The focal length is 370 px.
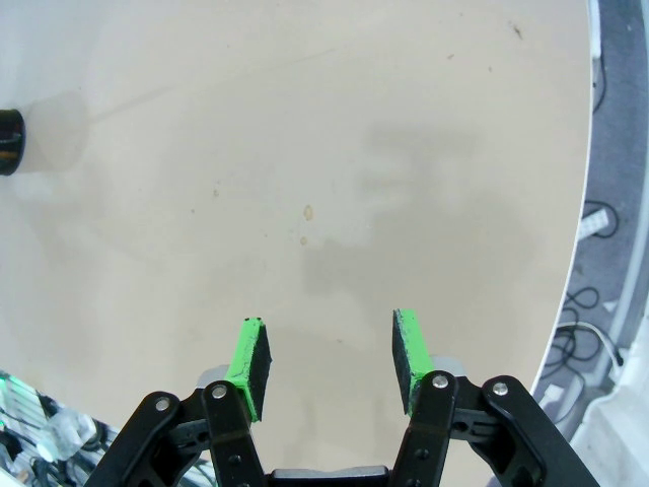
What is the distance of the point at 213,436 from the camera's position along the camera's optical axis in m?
0.083

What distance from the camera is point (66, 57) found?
0.275m

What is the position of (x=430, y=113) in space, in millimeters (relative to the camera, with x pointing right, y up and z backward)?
(80, 104, -257)

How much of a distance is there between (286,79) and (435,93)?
0.115 metres

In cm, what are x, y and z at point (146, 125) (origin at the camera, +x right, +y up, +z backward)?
(-15.7, 11.0, -28.2)

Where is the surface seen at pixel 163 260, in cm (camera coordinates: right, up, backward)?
(-14.5, -0.9, -30.7)

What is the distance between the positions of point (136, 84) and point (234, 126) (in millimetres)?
109

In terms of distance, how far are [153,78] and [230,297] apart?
0.206m

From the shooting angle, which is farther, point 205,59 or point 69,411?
point 69,411

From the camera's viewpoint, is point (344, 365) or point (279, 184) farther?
point (344, 365)

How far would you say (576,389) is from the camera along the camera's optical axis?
3.628 ft

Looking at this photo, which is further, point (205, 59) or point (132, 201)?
point (132, 201)

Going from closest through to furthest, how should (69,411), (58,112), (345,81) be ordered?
(345,81)
(58,112)
(69,411)

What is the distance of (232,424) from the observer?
0.088 metres

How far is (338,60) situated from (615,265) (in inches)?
49.59

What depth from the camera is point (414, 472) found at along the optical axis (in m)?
0.072

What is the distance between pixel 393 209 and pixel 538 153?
0.427ft

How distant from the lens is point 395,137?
0.867ft

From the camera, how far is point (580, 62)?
22.9 cm

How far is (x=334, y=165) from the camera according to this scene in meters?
0.274

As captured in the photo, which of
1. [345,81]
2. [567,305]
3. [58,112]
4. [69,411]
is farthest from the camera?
[567,305]

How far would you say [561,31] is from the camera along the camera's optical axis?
0.226m

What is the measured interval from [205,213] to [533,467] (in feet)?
0.929
